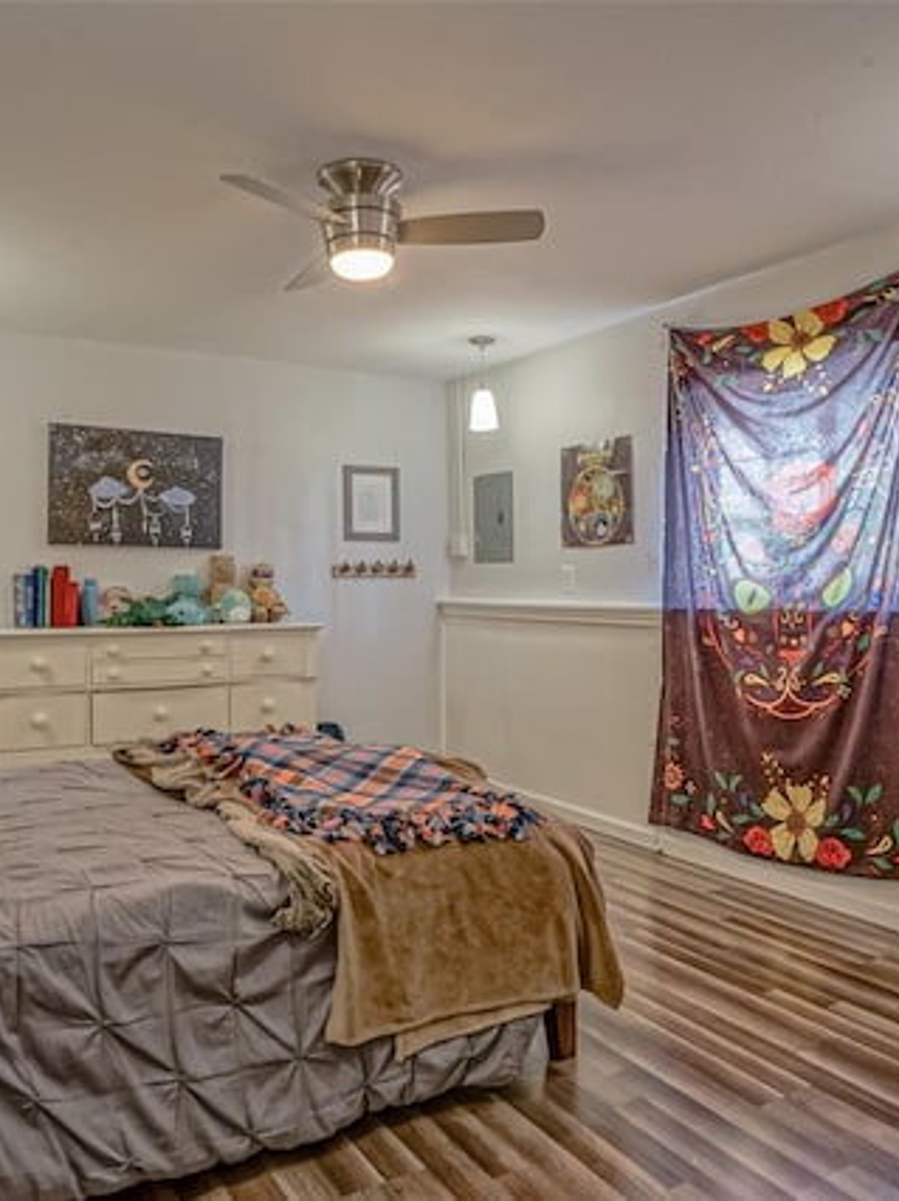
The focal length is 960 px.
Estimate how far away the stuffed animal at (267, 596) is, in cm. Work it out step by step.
Endpoints: (260, 563), (272, 623)
Real size ≈ 32.4 cm
Apparent size = √((272 − 260)² + (623 − 563)²) = 61 px
Depth = focal length × real size ÷ apparent size = 960 × 32.4 ÷ 61 = 509.9 cm
